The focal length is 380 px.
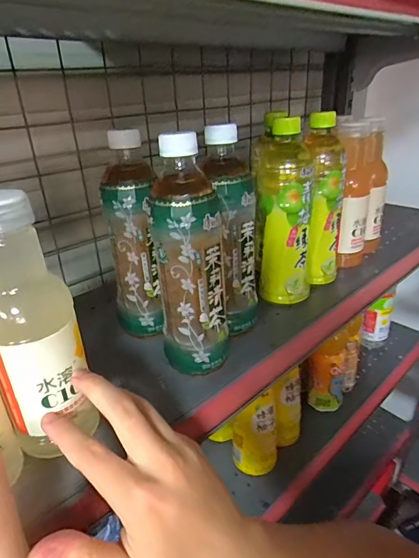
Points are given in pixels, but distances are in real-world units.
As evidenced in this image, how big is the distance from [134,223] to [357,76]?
27.30 inches

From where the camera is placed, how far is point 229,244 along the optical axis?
1.227ft

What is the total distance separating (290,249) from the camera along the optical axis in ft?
1.479

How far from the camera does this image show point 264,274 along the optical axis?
18.67 inches

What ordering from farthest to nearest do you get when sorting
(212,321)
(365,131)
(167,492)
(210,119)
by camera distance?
(210,119) → (365,131) → (212,321) → (167,492)

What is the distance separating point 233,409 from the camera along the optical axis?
0.369m

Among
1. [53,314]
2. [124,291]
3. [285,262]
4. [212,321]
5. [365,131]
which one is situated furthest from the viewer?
[365,131]

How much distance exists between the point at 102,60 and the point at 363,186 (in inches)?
15.08

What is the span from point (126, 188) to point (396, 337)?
29.06 inches

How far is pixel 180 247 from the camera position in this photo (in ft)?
1.020

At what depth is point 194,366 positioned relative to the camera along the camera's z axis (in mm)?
362

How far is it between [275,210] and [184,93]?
0.263 m

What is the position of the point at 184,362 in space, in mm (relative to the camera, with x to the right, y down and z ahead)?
(-24, 80, 364)

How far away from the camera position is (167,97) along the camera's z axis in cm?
54.6

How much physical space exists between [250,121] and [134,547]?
2.085 feet

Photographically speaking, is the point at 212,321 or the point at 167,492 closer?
the point at 167,492

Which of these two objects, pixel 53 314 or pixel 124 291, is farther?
pixel 124 291

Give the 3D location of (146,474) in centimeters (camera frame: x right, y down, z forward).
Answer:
(-3.9, 12.3, 23.8)

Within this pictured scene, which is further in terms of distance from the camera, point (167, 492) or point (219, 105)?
point (219, 105)

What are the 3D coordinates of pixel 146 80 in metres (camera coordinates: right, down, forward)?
(-0.086, -0.273, 0.521)

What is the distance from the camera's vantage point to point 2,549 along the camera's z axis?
20.2 cm

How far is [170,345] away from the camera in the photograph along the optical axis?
366 mm

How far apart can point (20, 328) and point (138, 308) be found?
16.3cm
